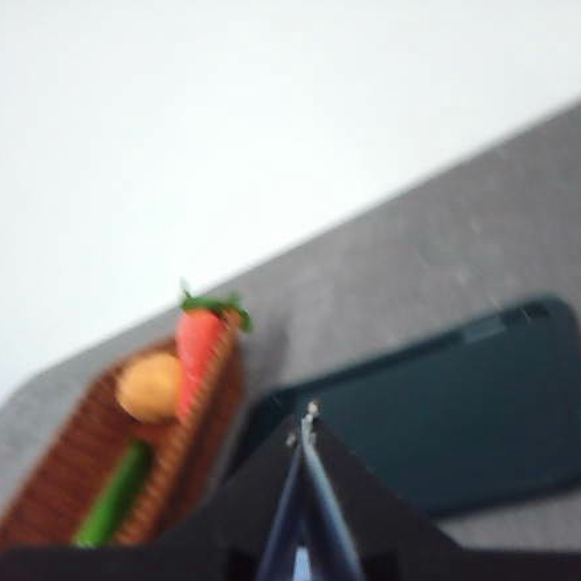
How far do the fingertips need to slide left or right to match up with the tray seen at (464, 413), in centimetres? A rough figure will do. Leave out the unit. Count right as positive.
10

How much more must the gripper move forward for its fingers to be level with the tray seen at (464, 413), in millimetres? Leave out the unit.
225

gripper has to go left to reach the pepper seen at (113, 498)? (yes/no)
yes

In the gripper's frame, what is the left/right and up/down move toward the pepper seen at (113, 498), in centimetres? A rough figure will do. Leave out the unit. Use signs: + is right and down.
-15, 23

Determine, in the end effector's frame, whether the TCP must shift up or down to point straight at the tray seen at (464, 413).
down

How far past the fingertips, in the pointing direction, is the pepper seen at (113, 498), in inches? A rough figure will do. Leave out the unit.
11

